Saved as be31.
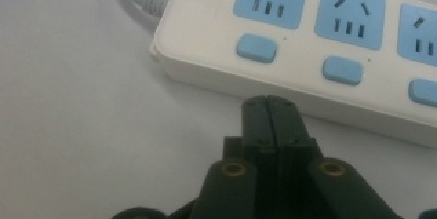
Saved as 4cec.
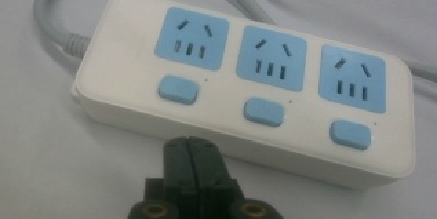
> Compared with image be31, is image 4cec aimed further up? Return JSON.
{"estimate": "yes"}
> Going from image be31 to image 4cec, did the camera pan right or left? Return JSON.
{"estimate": "right"}
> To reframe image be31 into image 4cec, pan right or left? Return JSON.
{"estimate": "right"}
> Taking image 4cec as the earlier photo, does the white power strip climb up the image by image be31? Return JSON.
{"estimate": "yes"}
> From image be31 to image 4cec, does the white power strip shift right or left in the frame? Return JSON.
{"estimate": "left"}
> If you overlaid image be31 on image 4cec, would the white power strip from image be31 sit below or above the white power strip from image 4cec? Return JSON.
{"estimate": "above"}
